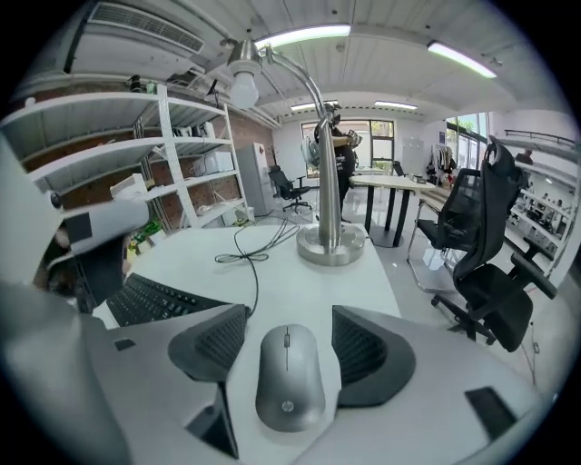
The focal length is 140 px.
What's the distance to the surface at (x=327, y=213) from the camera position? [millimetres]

257 mm

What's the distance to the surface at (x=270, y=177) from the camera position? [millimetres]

3018 mm

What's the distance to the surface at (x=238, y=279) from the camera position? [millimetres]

261 mm

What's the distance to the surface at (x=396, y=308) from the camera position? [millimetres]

152 mm

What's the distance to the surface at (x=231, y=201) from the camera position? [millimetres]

1976 mm

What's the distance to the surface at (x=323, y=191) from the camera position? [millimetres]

247 mm

